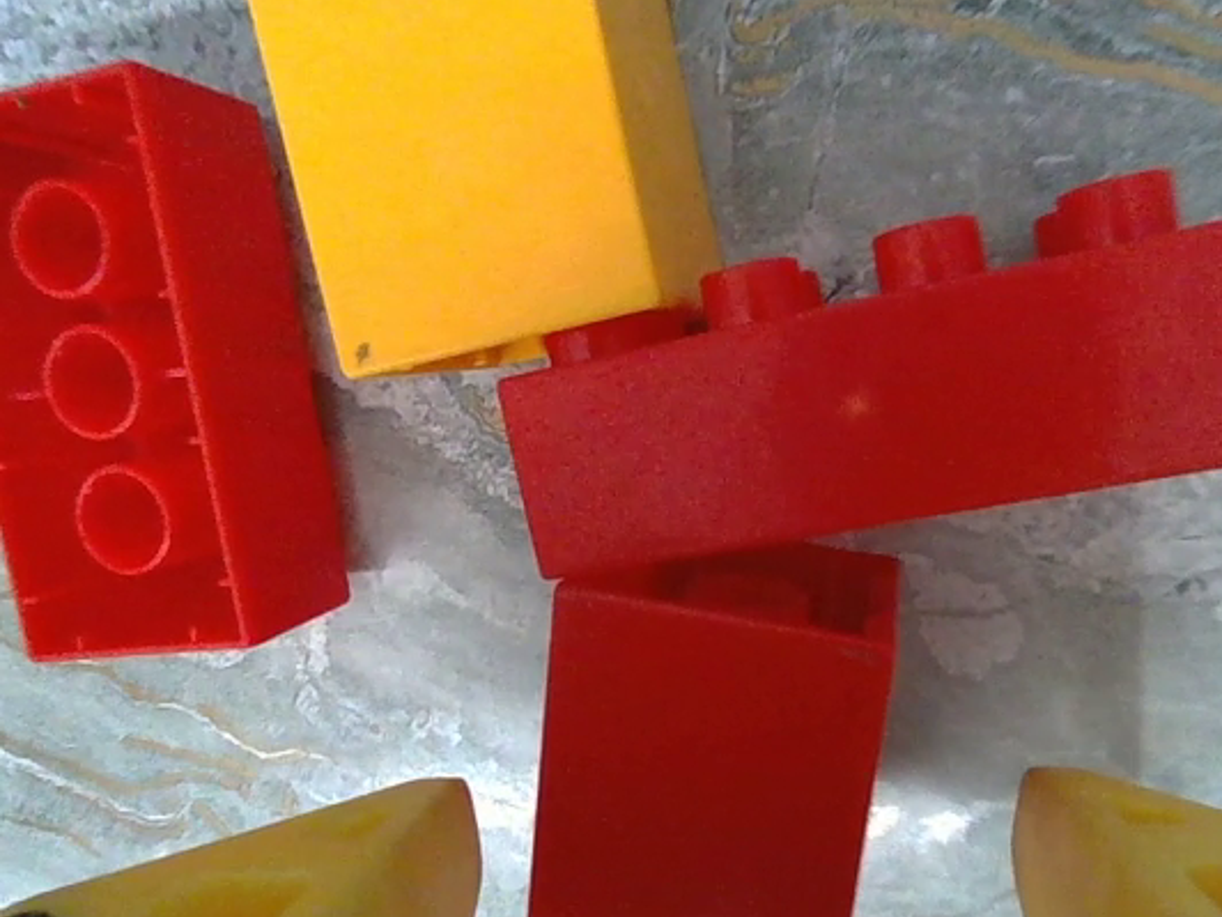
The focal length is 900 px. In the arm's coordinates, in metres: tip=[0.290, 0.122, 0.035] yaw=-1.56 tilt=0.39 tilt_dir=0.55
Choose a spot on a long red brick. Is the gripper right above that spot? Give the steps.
Long red brick: pixel (896, 398)
Where the gripper would land: (748, 818)
Error right in the image ≈ 0.016 m
Error up in the image ≈ 0.044 m
Image right, in the arm's axes = (cos(yaw), sin(yaw)) = (cos(-1.56), sin(-1.56)) = (0.011, -1.000)
Image up, in the arm's axes = (-sin(yaw), cos(yaw)) = (1.000, 0.011)
Move = error right · image right + error up · image up = 0.016 · (0.011, -1.000) + 0.044 · (1.000, 0.011) = (0.044, -0.016) m
New position = tip + move = (0.290, 0.122) + (0.044, -0.016) = (0.334, 0.106) m
Length of the move = √(0.044² + (-0.016)²) = 0.047 m
Lined up (within 0.02 m)? 0.047 ≥ 0.02, so no
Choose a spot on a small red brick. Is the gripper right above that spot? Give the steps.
Small red brick: pixel (715, 780)
Where the gripper would land: (748, 818)
Error right in the image ≈ -0.001 m
Error up in the image ≈ 0.009 m
Image right, in the arm's axes = (cos(yaw), sin(yaw)) = (cos(-1.56), sin(-1.56)) = (0.011, -1.000)
Image up, in the arm's axes = (-sin(yaw), cos(yaw)) = (1.000, 0.011)
Move = error right · image right + error up · image up = -0.001 · (0.011, -1.000) + 0.009 · (1.000, 0.011) = (0.009, 0.001) m
New position = tip + move = (0.290, 0.122) + (0.009, 0.001) = (0.299, 0.123) m
Length of the move = √(0.009² + 0.001²) = 0.009 m
Lined up (within 0.02 m)? 0.009 < 0.02, so yes
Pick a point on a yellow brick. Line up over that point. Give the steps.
Yellow brick: pixel (472, 134)
Where the gripper would land: (748, 818)
Error right in the image ≈ -0.019 m
Error up in the image ≈ 0.067 m
Image right, in the arm's axes = (cos(yaw), sin(yaw)) = (cos(-1.56), sin(-1.56)) = (0.011, -1.000)
Image up, in the arm's axes = (-sin(yaw), cos(yaw)) = (1.000, 0.011)
Move = error right · image right + error up · image up = -0.019 · (0.011, -1.000) + 0.067 · (1.000, 0.011) = (0.067, 0.020) m
New position = tip + move = (0.290, 0.122) + (0.067, 0.020) = (0.357, 0.142) m
Length of the move = √(0.067² + 0.020²) = 0.070 m
Lined up before the move (within 0.02 m)? 0.070 ≥ 0.02, so no
